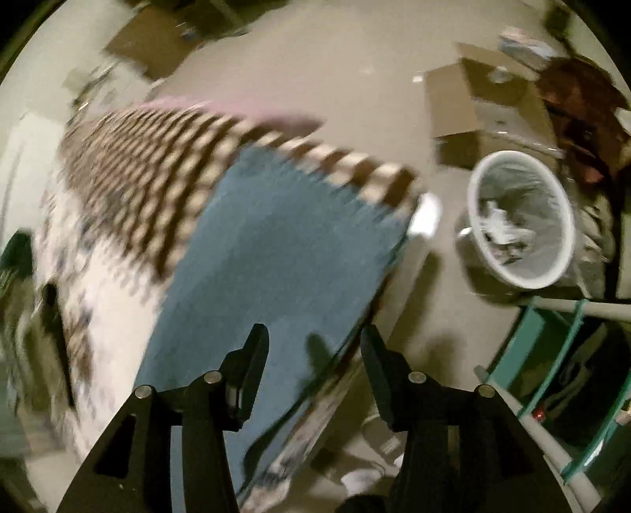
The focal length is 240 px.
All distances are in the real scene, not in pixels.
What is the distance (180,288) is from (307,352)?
11.4cm

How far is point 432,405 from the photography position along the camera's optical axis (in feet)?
0.202

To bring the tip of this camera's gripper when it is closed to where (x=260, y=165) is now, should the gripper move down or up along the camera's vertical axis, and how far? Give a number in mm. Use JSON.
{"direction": "up", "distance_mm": 120}

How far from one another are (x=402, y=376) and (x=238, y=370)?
5.8cm

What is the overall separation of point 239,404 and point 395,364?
0.057 metres

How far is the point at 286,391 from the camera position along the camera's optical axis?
0.156m

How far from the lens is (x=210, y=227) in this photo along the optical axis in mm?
179

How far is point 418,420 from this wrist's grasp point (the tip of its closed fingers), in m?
0.078

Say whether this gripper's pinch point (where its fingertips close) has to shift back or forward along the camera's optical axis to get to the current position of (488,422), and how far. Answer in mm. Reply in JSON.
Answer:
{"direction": "back", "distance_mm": 79}

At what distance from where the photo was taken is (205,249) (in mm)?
178

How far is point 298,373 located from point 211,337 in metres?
0.072

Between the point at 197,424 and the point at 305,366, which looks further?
the point at 305,366

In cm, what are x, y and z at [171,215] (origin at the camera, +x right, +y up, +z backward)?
(-17.1, 6.4, -24.4)

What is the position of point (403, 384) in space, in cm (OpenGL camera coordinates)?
(2.8, -3.8, -7.2)

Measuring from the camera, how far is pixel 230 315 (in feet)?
0.554

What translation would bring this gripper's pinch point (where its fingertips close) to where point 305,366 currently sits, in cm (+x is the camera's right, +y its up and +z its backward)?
(-1.0, -2.8, -2.7)

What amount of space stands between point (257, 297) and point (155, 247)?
0.183m

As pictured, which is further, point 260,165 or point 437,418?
point 260,165

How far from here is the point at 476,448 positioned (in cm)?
4.5

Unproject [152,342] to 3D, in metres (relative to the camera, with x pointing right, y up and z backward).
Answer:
(-0.147, -0.064, -0.174)

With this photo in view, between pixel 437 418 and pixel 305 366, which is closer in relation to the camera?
pixel 437 418

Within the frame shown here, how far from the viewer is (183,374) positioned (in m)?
0.168

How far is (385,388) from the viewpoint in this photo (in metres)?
0.074

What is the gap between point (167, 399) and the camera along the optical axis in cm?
6.5
